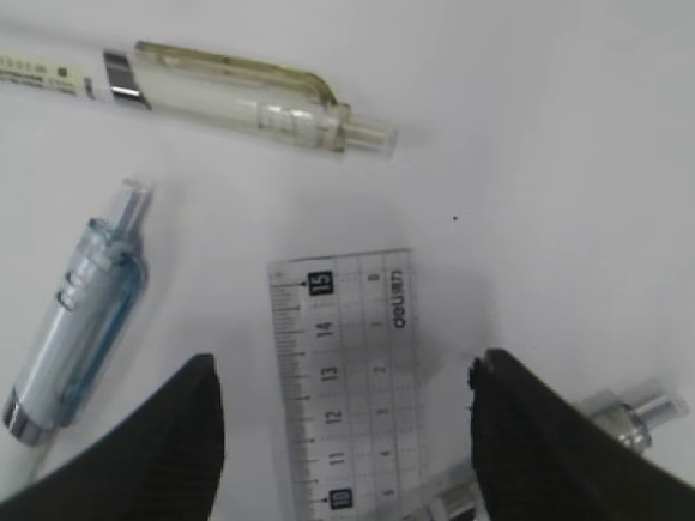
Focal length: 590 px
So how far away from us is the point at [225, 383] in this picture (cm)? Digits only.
14.3
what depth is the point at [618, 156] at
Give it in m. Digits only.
0.136
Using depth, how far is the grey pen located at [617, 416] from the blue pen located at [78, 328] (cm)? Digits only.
12.5
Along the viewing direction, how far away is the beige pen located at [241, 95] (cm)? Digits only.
12.4
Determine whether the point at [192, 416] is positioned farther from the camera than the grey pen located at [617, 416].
nope
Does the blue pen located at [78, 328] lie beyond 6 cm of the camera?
yep
